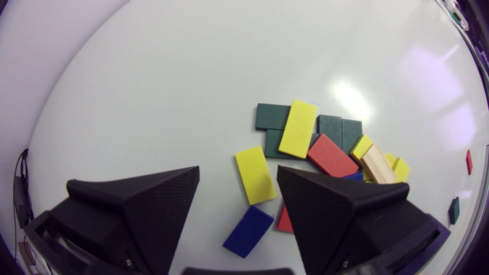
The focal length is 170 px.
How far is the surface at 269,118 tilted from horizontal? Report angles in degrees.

1°.

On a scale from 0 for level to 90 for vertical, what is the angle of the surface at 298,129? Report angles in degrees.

2°.

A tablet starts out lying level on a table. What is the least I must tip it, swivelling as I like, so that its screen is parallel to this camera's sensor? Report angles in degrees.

13°.

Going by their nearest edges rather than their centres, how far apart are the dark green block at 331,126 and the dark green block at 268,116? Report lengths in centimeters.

2.4 centimetres.

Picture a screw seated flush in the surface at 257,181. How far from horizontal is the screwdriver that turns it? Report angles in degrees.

89°.

